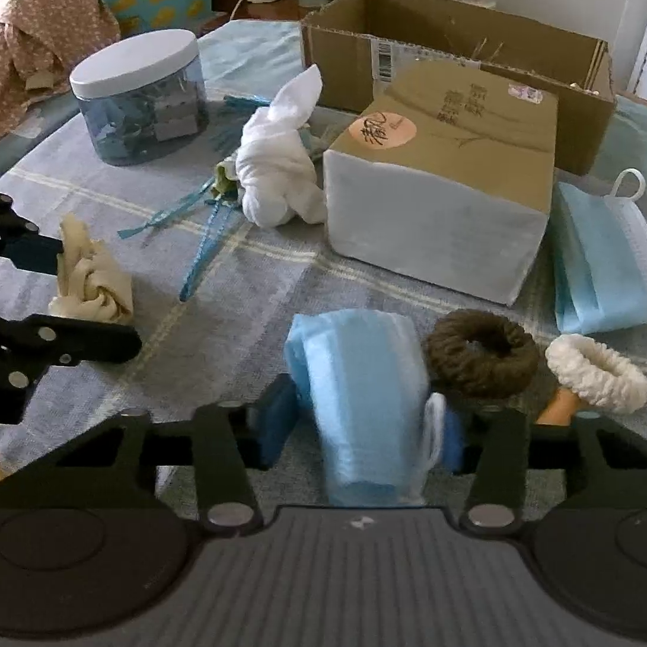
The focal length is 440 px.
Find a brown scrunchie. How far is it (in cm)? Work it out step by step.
Position in the image: (484, 355)
Endpoints: (434, 328), (529, 381)
Span in pixels = √((529 - 434)² + (381 - 328)²) = 109 px
Physical span ≈ 4.3 cm
Depth = focal length · physical span / span in pixels = 440 · 4.3 / 109 = 17.4 cm
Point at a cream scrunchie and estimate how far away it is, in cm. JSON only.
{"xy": [606, 379], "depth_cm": 14.6}
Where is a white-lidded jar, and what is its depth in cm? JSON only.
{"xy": [138, 90], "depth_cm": 24.0}
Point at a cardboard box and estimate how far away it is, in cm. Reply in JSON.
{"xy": [437, 184], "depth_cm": 16.9}
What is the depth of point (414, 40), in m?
0.37
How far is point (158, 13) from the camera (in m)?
0.71
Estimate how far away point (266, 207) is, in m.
0.21
